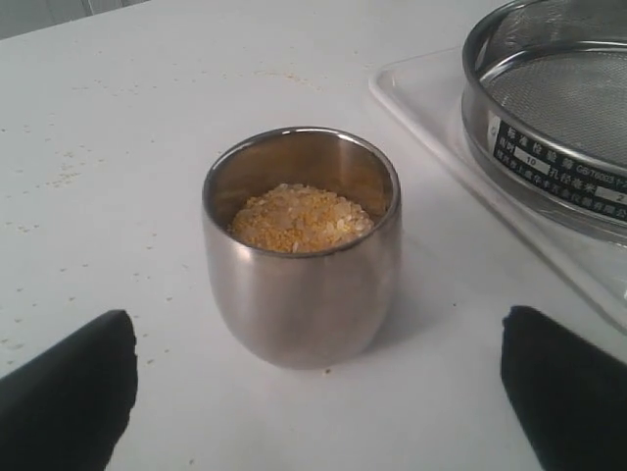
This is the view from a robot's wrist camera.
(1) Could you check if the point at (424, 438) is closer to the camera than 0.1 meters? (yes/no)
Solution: No
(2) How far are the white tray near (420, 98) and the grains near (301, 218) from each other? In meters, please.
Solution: 0.19
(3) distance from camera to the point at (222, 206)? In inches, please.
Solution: 7
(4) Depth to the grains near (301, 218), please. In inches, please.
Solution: 7
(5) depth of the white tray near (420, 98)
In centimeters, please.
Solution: 34
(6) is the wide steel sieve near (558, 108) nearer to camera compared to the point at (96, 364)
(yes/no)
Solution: No
